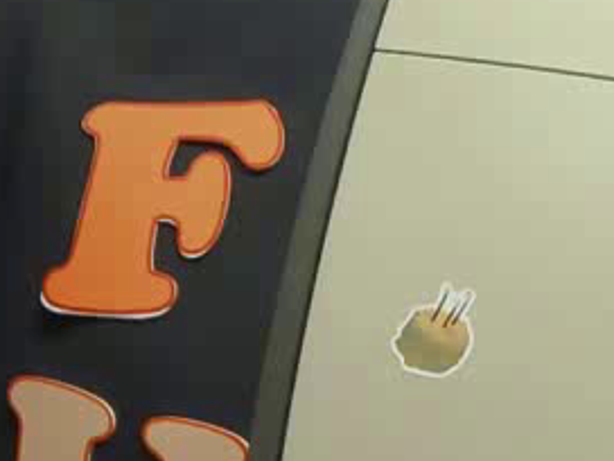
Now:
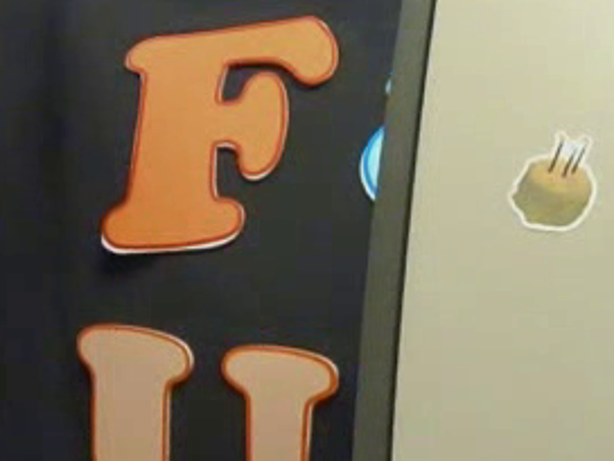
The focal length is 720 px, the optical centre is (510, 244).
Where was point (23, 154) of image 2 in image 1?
out of view
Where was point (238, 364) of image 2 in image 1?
[157, 432]
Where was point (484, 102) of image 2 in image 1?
[381, 246]
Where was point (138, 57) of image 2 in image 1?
[95, 120]
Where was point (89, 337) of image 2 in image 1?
[20, 387]
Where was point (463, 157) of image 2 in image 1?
[353, 299]
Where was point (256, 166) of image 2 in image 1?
[193, 244]
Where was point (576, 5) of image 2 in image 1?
[480, 156]
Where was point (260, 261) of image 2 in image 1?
[187, 337]
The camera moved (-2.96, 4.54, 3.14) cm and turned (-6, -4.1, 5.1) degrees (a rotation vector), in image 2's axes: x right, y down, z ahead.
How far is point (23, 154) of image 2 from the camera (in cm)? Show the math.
Match in image 1: out of view, so can't triangulate
Estimated depth ≈ 74.5 cm
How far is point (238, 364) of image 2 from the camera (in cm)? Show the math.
Match in image 1: (157, 432)
Lens distortion: too large to triangulate
Estimated depth ≈ 72.9 cm
